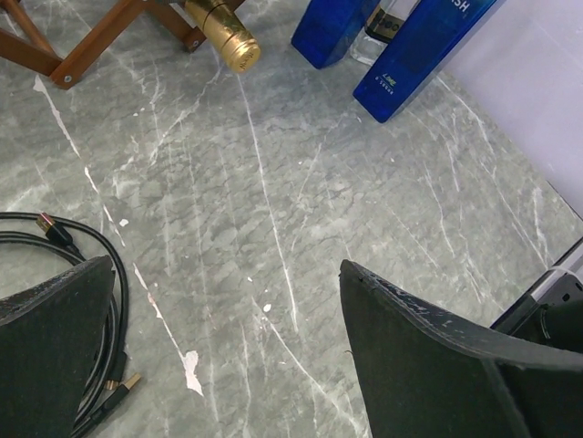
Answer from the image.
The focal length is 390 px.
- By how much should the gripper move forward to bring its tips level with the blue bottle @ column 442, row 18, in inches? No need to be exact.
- Roughly 14 in.
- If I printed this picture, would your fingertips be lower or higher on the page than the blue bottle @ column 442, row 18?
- In the picture, the fingertips appear lower than the blue bottle @ column 442, row 18.
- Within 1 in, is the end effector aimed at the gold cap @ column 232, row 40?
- Yes.
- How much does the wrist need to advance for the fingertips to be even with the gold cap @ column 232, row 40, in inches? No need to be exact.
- 8 in forward.
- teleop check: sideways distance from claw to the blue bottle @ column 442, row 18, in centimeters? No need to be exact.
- 21 cm right, more or less.
